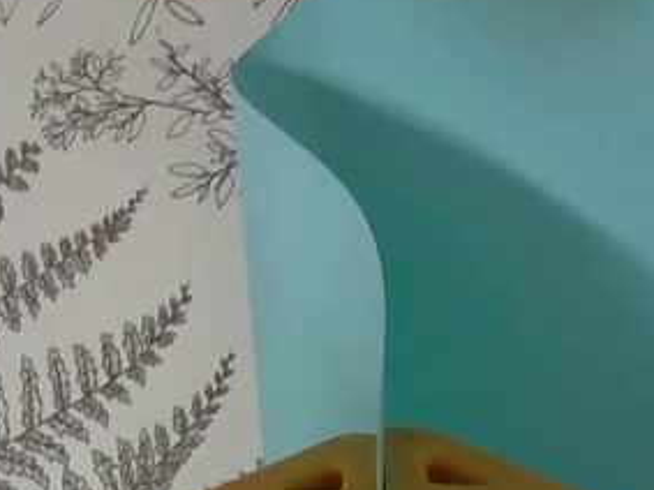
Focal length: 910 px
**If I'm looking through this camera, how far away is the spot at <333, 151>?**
The spot at <333, 151> sits 13.5cm from the camera.

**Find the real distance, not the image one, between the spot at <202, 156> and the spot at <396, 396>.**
distance from the spot at <202, 156> to the spot at <396, 396> is roughly 4.8cm

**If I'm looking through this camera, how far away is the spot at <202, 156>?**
The camera sees the spot at <202, 156> at a depth of 14.3cm.

